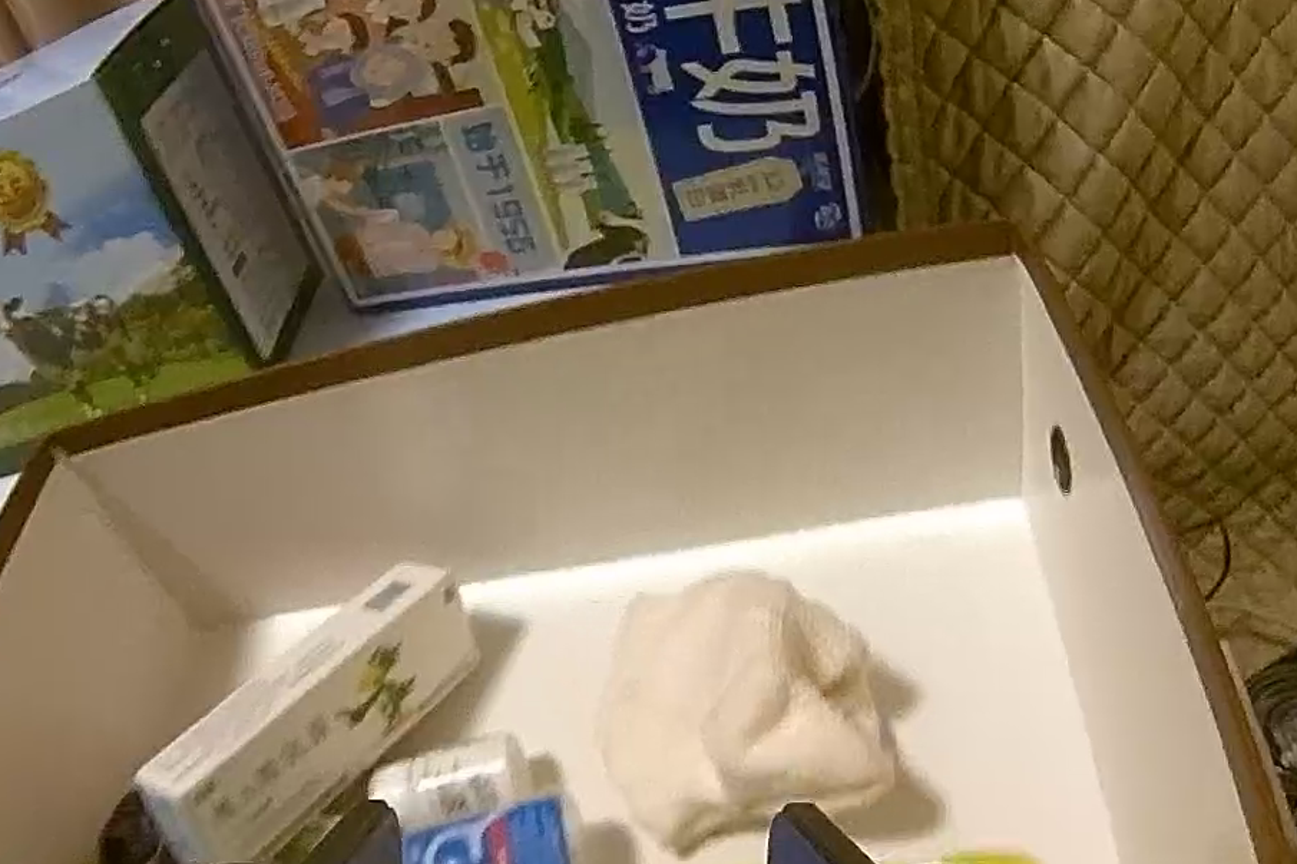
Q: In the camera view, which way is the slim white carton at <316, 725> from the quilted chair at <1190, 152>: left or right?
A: Left.
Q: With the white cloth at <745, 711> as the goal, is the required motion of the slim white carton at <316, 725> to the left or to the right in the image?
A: Right.
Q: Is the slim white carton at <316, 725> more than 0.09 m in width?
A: No.
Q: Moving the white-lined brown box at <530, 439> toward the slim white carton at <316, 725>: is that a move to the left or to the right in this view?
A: Left.
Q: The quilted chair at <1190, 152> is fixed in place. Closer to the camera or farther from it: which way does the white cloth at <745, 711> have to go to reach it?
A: Farther.
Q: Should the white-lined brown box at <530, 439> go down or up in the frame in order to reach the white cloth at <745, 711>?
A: Down.
